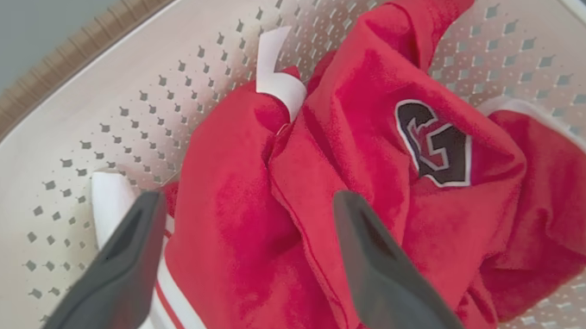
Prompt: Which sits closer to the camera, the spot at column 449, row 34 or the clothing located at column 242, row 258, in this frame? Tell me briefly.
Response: The nearer one is the clothing located at column 242, row 258.

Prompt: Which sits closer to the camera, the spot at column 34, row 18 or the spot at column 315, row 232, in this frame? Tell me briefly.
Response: The nearer one is the spot at column 315, row 232.

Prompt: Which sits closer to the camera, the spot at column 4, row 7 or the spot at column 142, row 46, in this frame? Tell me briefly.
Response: The nearer one is the spot at column 142, row 46.

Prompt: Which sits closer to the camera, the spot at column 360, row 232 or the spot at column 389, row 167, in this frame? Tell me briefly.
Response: The nearer one is the spot at column 360, row 232.

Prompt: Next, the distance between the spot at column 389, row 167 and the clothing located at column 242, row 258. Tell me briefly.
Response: Looks like 9.0 centimetres.

